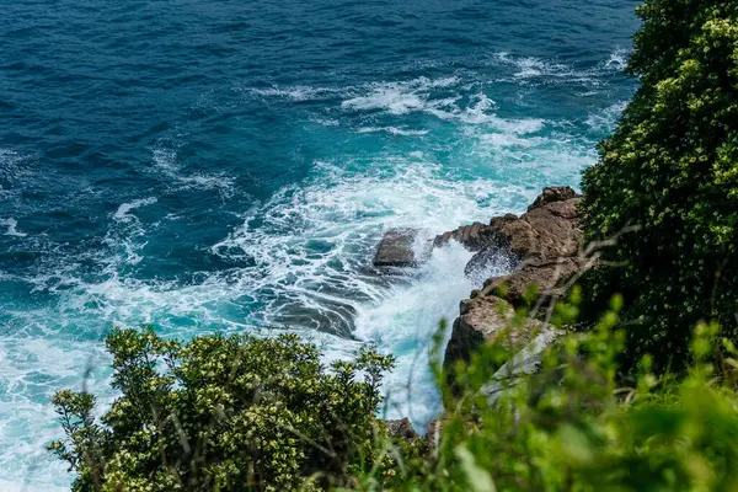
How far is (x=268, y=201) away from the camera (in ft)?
109

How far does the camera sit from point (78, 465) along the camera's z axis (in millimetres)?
13047

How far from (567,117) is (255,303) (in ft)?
79.2

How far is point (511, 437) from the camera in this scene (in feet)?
11.4

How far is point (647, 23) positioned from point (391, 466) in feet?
50.4

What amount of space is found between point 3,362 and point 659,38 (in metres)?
24.6

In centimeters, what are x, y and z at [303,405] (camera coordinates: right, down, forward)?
(-132, 319, 1300)

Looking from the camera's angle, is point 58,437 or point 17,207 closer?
point 58,437

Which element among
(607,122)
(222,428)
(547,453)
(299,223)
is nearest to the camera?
(547,453)

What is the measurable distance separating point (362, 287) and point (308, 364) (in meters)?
13.4

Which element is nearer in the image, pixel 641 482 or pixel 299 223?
pixel 641 482

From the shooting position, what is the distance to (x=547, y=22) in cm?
5647

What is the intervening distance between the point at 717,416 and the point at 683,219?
12950mm

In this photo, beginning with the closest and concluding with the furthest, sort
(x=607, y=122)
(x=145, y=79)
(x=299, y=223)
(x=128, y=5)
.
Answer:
(x=299, y=223) → (x=607, y=122) → (x=145, y=79) → (x=128, y=5)

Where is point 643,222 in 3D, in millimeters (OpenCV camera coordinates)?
(6268, -547, 14797)

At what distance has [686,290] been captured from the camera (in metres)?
13.7

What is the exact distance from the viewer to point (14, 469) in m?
19.3

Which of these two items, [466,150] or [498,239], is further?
[466,150]

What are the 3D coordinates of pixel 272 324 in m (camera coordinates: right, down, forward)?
(-3.69, 2.99, 24.83)

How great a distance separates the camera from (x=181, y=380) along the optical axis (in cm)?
1429

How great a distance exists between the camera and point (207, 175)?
3578 cm

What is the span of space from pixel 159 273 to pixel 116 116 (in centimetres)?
1895

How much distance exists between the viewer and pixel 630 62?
20.7 m
